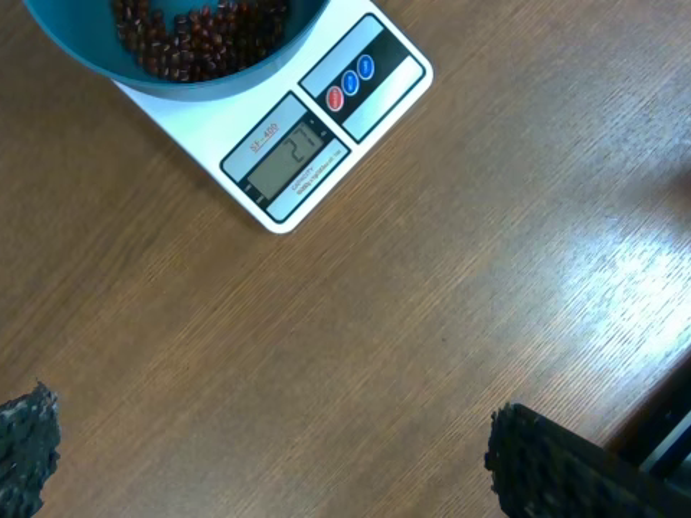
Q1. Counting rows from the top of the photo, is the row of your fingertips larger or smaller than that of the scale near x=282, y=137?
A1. larger

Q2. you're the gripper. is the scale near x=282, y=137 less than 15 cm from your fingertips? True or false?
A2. false

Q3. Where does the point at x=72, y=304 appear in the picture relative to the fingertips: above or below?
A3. above

